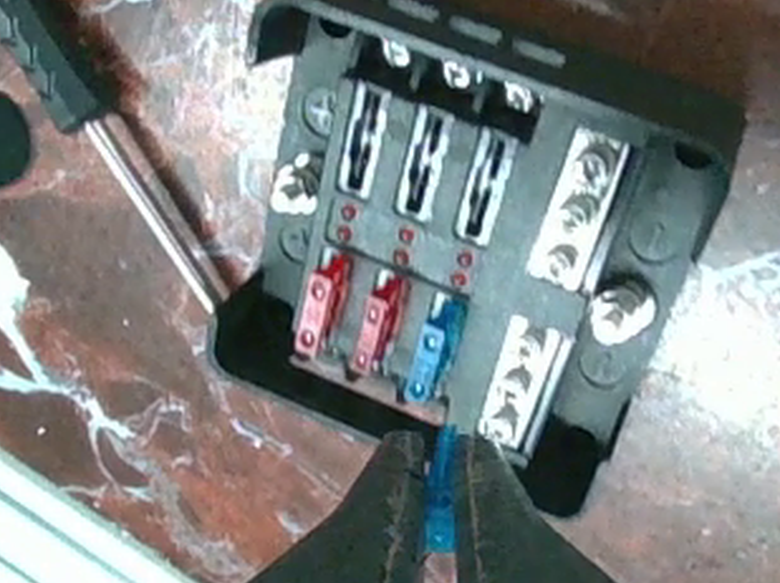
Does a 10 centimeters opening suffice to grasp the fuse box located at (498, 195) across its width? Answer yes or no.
yes
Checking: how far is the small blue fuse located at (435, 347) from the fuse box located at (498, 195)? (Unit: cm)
roughly 3.4 centimeters
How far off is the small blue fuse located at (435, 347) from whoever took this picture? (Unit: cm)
It's about 19.8 centimeters away.
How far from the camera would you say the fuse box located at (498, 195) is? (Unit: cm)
That's 18.1 centimeters.
